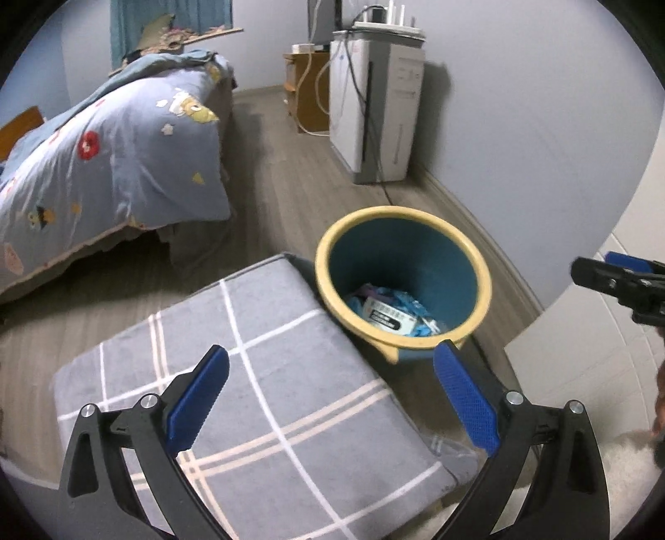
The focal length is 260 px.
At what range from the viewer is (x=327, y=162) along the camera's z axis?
1085mm

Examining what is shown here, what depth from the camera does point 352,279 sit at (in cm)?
48.9

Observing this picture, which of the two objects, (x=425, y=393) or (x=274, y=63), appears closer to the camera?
(x=425, y=393)

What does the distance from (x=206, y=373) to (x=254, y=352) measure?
22.6cm

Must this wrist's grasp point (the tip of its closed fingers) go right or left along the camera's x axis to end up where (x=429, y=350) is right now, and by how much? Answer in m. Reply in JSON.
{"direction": "right", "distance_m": 0.110}

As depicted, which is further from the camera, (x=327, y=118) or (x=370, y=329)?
(x=327, y=118)

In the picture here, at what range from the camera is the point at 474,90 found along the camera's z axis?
1.735 ft

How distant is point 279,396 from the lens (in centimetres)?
26.5

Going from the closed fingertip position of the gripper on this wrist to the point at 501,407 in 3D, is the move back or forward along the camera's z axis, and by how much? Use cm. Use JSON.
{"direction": "back", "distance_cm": 7.0}

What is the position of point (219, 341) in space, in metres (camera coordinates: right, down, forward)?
(-0.150, 0.088, 0.306)

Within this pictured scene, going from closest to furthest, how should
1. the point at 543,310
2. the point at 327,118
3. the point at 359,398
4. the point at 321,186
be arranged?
the point at 359,398
the point at 543,310
the point at 321,186
the point at 327,118

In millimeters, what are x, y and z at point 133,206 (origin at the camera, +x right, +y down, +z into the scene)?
(-459, -156, 441)

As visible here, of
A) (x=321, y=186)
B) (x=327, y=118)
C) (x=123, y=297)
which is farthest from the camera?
(x=327, y=118)

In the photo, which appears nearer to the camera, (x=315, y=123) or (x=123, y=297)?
(x=123, y=297)

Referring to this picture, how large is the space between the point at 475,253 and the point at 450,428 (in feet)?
1.185

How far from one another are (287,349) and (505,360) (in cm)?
54.2

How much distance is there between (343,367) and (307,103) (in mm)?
1410

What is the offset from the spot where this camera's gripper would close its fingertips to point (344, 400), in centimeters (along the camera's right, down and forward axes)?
(1.3, 10.6, 13.3)

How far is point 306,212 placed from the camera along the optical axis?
0.843 metres

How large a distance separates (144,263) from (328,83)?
125.5cm

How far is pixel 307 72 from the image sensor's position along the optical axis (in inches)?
41.05

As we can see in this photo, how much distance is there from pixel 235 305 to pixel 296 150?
3.510 feet

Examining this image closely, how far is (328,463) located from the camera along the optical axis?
0.714ft

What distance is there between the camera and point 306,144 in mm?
1220

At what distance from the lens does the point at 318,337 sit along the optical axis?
1.020 feet

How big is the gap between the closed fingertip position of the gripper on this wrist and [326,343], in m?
0.183

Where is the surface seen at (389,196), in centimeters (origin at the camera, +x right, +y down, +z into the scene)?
(21.1, -29.5, 91.8)
